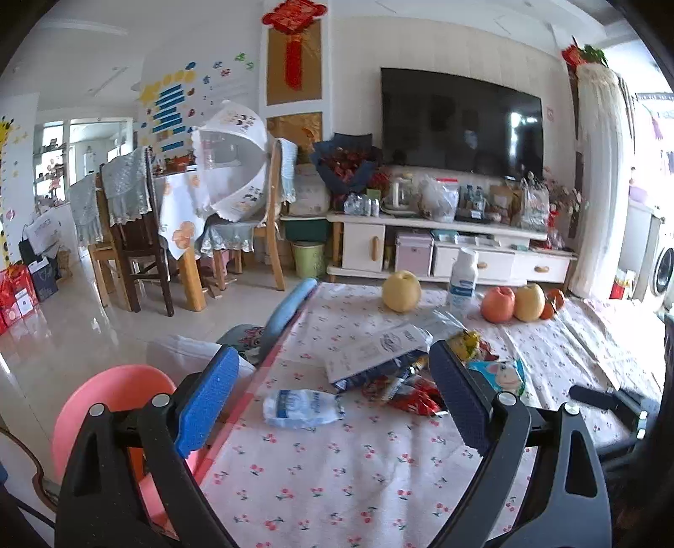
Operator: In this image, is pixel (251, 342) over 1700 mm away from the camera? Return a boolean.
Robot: False
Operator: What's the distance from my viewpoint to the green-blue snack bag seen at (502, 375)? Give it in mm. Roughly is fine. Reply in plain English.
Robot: 279 mm, roughly.
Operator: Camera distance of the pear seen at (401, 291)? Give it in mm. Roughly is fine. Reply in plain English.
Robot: Depth: 481 mm.
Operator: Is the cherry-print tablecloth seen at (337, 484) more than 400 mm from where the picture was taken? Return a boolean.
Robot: False
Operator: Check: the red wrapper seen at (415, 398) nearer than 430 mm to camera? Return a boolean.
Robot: True
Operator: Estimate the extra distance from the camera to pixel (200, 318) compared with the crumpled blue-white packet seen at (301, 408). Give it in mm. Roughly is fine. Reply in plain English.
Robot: Depth difference is 1017 mm.
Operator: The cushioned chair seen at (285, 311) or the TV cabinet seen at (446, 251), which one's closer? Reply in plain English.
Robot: Going with the cushioned chair.
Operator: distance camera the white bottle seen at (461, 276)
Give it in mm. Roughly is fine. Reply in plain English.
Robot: 442 mm, roughly.
